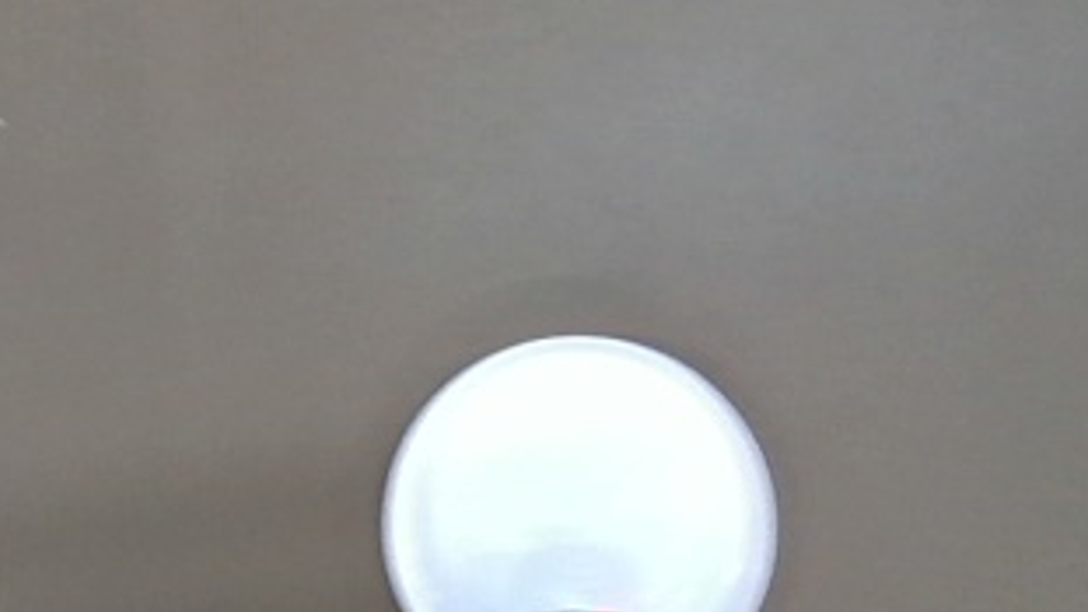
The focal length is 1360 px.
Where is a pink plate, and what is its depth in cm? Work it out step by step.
Location: (575, 526)
Opposite edges: (383, 528), (778, 528)
Apparent size = 778 - 383 = 395 px
Real size ≈ 19.1 cm
Distance from the camera = focal length * real size / apparent size = 1360 * 19.1 / 395 = 65.8 cm
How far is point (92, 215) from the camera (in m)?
0.69
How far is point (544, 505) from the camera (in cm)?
67.0
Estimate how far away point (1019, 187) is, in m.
0.65
